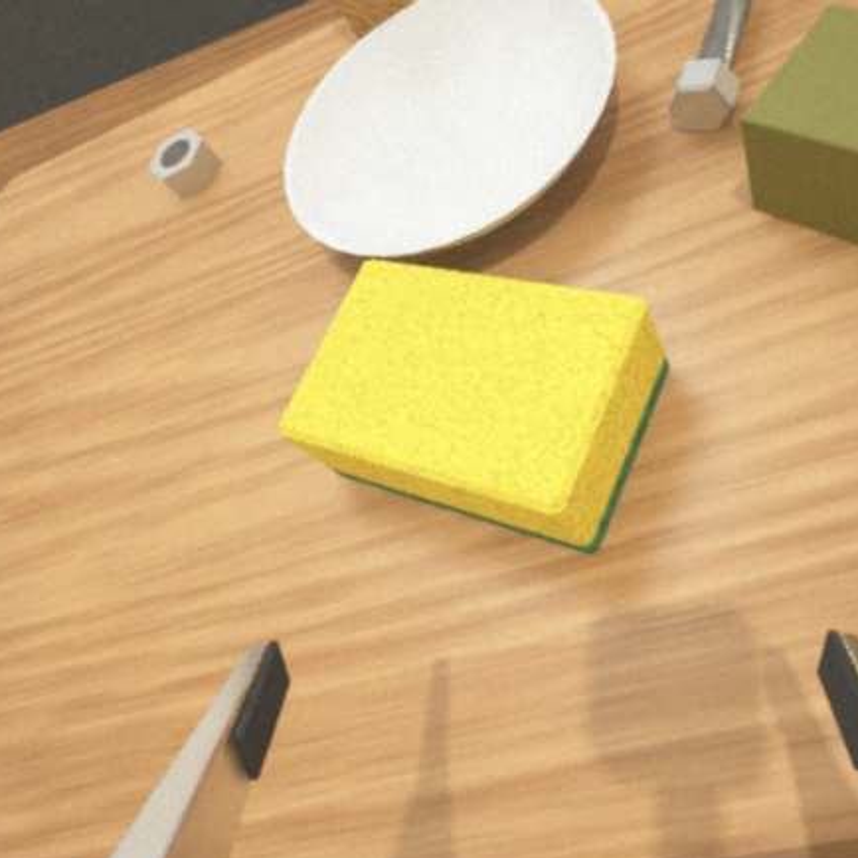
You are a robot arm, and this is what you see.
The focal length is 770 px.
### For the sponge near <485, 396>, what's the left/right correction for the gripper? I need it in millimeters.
15mm to the left

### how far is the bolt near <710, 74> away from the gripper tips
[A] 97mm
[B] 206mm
[B] 206mm

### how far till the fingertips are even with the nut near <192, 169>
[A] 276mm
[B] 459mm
[A] 276mm

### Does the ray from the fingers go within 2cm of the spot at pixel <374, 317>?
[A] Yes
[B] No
[B] No

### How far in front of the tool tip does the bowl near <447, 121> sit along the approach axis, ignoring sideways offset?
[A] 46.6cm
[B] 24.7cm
[B] 24.7cm

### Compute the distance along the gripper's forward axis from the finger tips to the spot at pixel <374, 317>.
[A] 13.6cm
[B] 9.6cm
[A] 13.6cm

